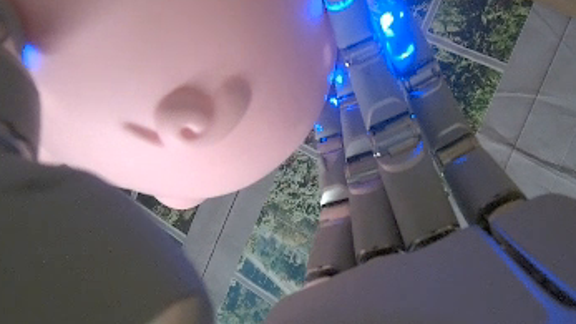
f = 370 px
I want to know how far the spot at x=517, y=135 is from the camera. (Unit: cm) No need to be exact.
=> The depth is 40 centimetres.
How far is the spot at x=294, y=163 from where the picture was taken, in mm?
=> 531 millimetres or so.
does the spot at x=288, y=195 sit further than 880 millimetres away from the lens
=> No
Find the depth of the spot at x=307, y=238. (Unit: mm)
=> 513 millimetres, roughly.
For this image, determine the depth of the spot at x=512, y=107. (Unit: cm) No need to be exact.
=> Its depth is about 41 centimetres.
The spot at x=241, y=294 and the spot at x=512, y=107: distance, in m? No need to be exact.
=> Around 0.43 metres.
